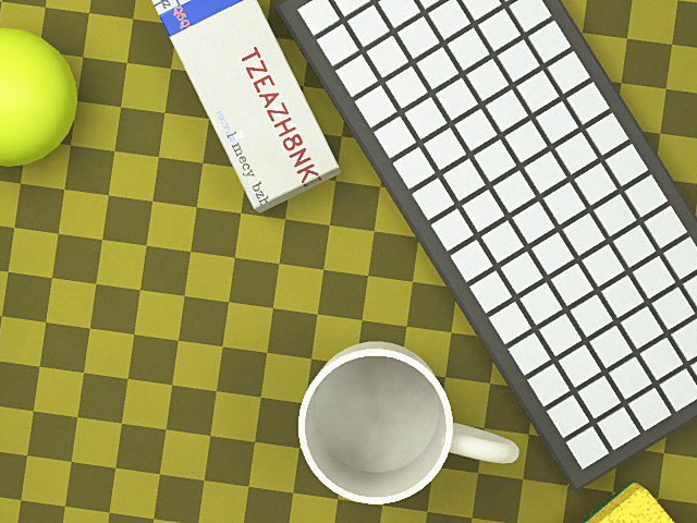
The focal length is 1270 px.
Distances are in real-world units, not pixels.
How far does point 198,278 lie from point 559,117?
0.209m

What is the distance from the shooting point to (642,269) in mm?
660

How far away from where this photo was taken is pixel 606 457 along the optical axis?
0.661m

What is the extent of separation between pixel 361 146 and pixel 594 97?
0.408ft

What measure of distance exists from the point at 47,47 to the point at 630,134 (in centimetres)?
30.3

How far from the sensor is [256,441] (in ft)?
2.232

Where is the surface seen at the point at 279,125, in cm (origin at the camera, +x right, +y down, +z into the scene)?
(-3.5, -6.9, 64.7)

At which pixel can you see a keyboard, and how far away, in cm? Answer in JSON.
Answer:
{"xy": [541, 216], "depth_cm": 66.2}

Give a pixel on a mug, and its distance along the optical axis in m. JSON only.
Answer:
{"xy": [384, 425], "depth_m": 0.675}

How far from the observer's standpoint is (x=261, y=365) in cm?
68.1

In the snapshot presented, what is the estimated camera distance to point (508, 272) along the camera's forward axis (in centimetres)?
66.2

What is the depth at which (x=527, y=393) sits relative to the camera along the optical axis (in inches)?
26.10

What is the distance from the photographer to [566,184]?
2.171 feet

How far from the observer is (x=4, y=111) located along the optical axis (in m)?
0.624

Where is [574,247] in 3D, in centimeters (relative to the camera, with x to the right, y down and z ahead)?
(11.8, -0.7, 66.1)

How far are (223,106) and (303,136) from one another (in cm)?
4.4
